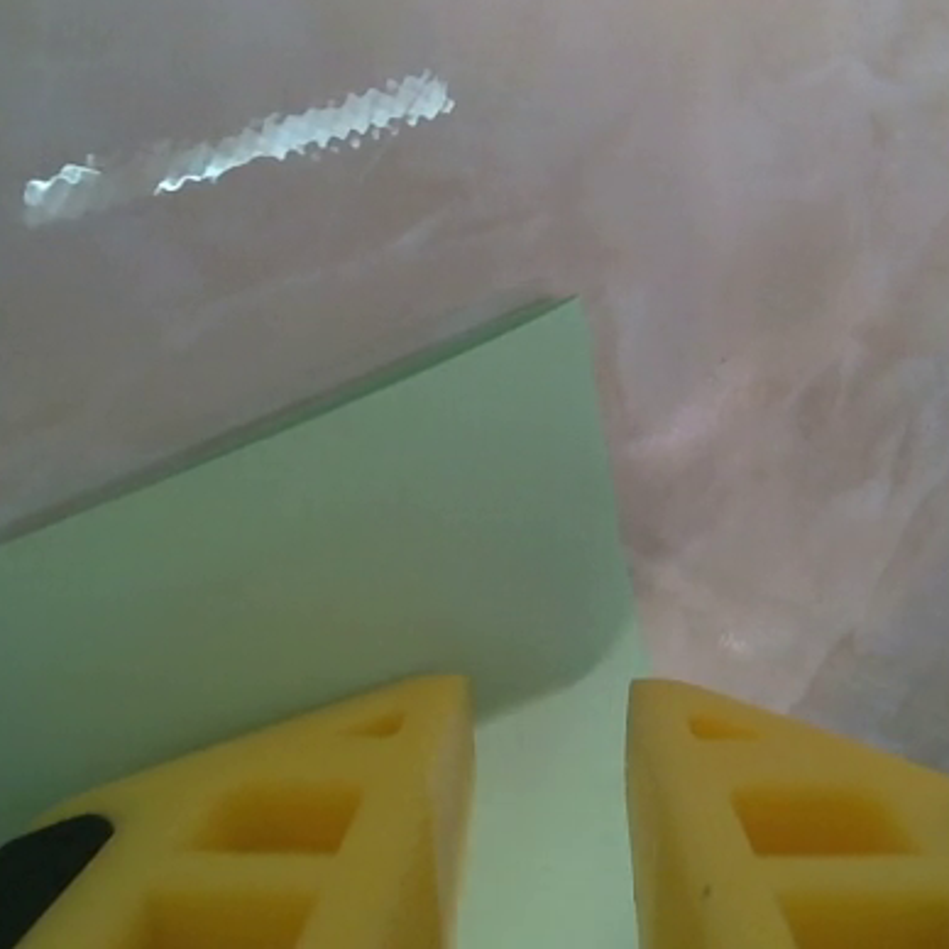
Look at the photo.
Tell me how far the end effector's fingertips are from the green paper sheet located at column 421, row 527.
~2.4 cm
